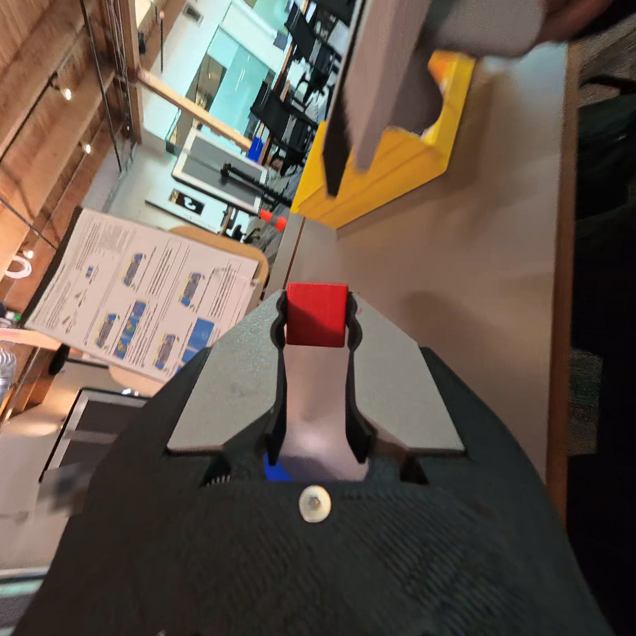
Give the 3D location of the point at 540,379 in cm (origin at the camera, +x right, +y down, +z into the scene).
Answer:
(15.7, 4.3, 18.8)

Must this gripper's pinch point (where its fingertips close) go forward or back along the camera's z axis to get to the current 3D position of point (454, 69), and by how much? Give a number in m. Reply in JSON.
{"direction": "forward", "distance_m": 0.162}

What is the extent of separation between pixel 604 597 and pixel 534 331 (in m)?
0.26

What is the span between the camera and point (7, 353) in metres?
3.64

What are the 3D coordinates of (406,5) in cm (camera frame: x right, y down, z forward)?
(2.5, -8.9, 7.6)

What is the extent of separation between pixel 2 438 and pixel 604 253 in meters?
7.78

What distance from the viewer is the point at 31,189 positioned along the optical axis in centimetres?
401.6

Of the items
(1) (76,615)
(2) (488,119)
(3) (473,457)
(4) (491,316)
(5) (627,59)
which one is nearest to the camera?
(1) (76,615)

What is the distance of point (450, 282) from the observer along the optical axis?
28.0 centimetres

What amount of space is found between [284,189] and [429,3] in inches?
213.00

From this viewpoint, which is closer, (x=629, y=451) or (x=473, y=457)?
(x=473, y=457)

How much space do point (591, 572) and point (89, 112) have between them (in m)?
6.83

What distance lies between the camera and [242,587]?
0.133 ft

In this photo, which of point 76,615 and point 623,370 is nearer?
point 76,615

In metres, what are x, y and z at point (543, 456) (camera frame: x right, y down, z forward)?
(0.147, 0.090, 0.174)

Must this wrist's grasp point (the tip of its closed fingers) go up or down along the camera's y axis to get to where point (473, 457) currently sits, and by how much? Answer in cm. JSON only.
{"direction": "down", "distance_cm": 4.6}

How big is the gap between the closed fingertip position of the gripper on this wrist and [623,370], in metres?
0.33

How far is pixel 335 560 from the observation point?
43 millimetres

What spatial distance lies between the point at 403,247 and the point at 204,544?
0.37 metres

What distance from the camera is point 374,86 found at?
0.276 ft

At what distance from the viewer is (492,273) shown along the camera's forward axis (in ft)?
0.80

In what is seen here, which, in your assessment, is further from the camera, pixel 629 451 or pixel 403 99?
pixel 629 451

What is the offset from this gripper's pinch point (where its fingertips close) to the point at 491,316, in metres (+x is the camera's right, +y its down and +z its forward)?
(0.151, 0.013, 0.080)

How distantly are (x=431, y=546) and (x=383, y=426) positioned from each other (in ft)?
0.08

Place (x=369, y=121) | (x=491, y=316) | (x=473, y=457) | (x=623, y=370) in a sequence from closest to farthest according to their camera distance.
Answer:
(x=473, y=457)
(x=369, y=121)
(x=491, y=316)
(x=623, y=370)

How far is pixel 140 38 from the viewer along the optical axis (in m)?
4.60

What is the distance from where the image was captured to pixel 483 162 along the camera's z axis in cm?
29.5
